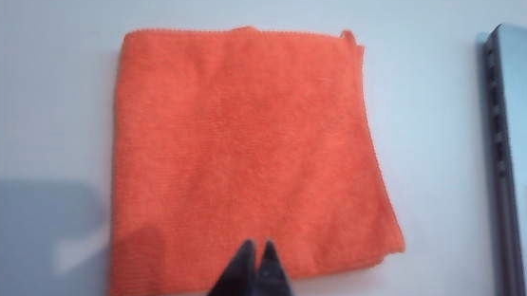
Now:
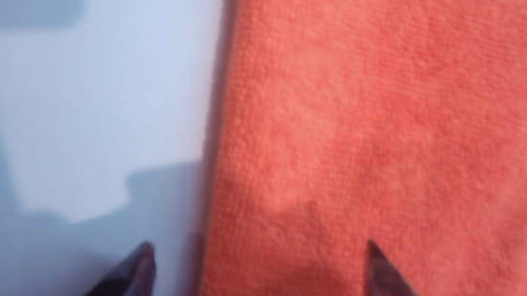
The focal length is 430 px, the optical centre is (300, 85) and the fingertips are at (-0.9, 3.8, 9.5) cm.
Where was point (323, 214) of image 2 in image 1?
[170, 211]
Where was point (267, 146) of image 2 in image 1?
[133, 184]
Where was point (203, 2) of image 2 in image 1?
[101, 127]
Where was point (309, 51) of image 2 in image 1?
[152, 133]
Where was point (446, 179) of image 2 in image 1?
[240, 177]
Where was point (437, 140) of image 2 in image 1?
[233, 158]
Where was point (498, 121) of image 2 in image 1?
[268, 139]
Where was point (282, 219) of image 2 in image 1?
[146, 219]
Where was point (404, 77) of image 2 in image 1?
[211, 132]
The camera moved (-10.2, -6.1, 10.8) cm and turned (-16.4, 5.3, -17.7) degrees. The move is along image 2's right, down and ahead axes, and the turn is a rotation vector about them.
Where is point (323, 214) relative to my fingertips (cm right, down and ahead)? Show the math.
In image 1: (170, 211)
Lens distortion: small
Without the rotation = (170, 211) rotated by (16.4, -5.3, 17.7) degrees = (116, 37)
Parallax in x = 116 - 323 = -207 px
Pixels from centre = 116 - 300 = -184 px
Depth = (focal length * move right - pixels from centre * move ahead) / parallax = (430 * (-10.2) - (-184) * 10.8) / (-207) = (-4386 - (-1987.2)) / (-207) = -2398.8 / (-207) = 11.6 cm
Right of the camera = (x - centre x) * depth / focal length = (323 - 300) * 11.6 / 430 = 0.6 cm
Down from the camera = (y - centre y) * depth / focal length = (214 - 85) * 11.6 / 430 = 3.5 cm
From the fingertips = (right, down, depth) - fingertips = (0.6, 3.5, 11.6) - (-0.9, 3.8, 9.5) = (1.5, -0.3, 2.1) cm
Between the fingers? no
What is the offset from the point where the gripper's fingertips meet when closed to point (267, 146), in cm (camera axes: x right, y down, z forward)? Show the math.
In image 1: (133, 184)
Lens distortion: small
Without the rotation = (133, 184) rotated by (16.4, -5.3, 17.7) degrees = (83, -1)
Parallax in x = 83 - 267 = -184 px
Pixels from centre = 83 - 300 = -217 px
Depth = (focal length * move right - pixels from centre * move ahead) / parallax = (430 * (-10.2) - (-217) * 10.8) / (-184) = (-4386 - (-2343.6)) / (-184) = -2042.4 / (-184) = 11.1 cm
Right of the camera = (x - centre x) * depth / focal length = (267 - 300) * 11.1 / 430 = -0.9 cm
Down from the camera = (y - centre y) * depth / focal length = (146 - 85) * 11.1 / 430 = 1.6 cm
From the fingertips = (right, down, depth) - fingertips = (-0.9, 1.6, 11.1) - (-0.9, 3.8, 9.5) = (0.0, -2.2, 1.6) cm
Between the fingers? no
